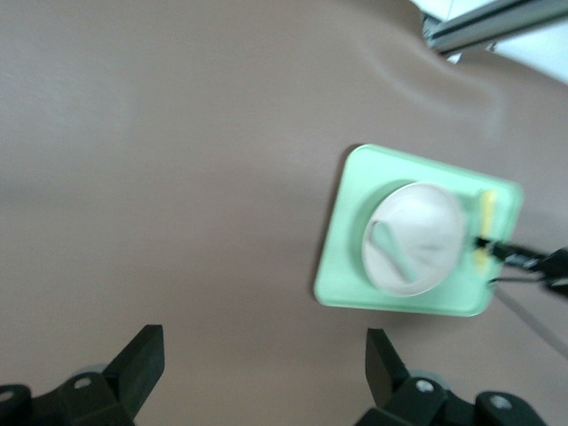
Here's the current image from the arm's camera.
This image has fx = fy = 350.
[INFO] the spot at pixel (484, 63) distance from lens: 0.572 metres.
[INFO] lens-to-spot at pixel (111, 224) distance: 0.448 metres.
[INFO] nearer item, the spot at pixel (0, 190) vs the spot at pixel (457, 86): The spot at pixel (0, 190).
